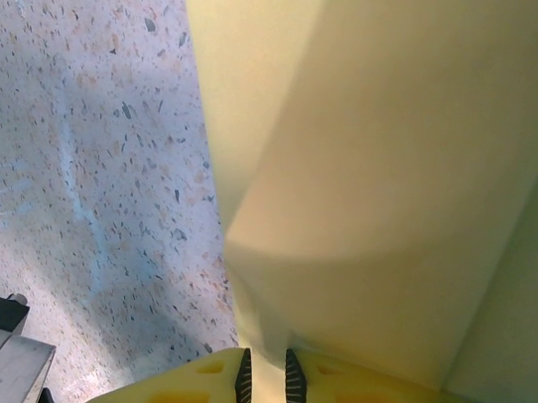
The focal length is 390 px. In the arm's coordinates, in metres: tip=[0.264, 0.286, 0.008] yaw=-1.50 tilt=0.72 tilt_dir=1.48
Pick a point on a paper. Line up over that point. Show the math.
Paper: pixel (383, 179)
Where the gripper would land: (280, 359)
Offset right in the picture: about 0.024 m
Offset up in the picture: about 0.049 m
Picture right, in the arm's axes = (cos(yaw), sin(yaw)) = (cos(-1.50), sin(-1.50)) = (0.071, -0.997)
Picture up, in the arm's axes = (-sin(yaw), cos(yaw)) = (0.997, 0.071)
Move = offset right * picture right + offset up * picture up = 0.024 * (0.071, -0.997) + 0.049 * (0.997, 0.071) = (0.051, -0.020) m
Goal = tip + move = (0.264, 0.286) + (0.051, -0.020) = (0.315, 0.266) m
Length of the move = sqrt(0.051^2 + (-0.020)^2) = 0.055 m
Lined up before moving (within 0.02 m)? 0.055 >= 0.02, so no
